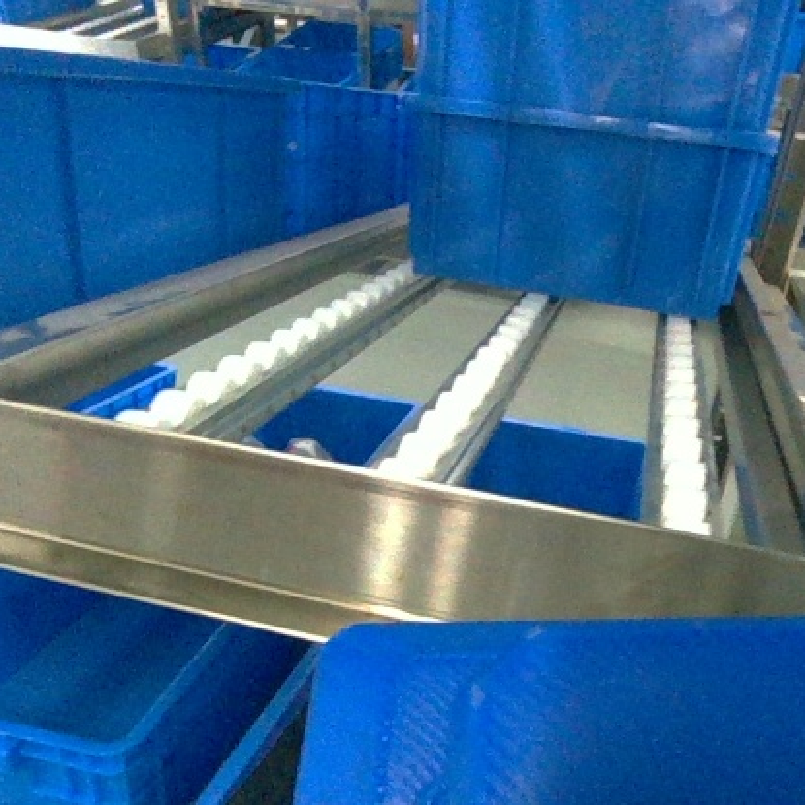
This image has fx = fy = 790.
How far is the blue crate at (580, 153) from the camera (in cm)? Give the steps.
True size ≈ 32.4 cm
Edges: (418, 149), (771, 159)
Apparent size = √((771 - 418)² + (159 - 149)²) = 353 px
Distance from the camera = focal length × true size / apparent size = 790 × 32.4 / 353 = 72.5 cm
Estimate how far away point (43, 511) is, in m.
0.383
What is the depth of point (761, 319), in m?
0.683
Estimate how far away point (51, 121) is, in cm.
47.8
